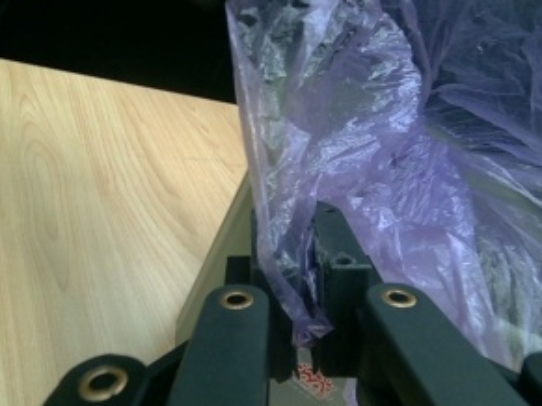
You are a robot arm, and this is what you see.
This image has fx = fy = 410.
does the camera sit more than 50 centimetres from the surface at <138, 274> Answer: no
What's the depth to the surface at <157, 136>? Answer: 48.5 centimetres, roughly.
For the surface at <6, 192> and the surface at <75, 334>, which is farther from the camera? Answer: Probably the surface at <6, 192>.
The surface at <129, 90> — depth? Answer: Its depth is about 53.4 centimetres.
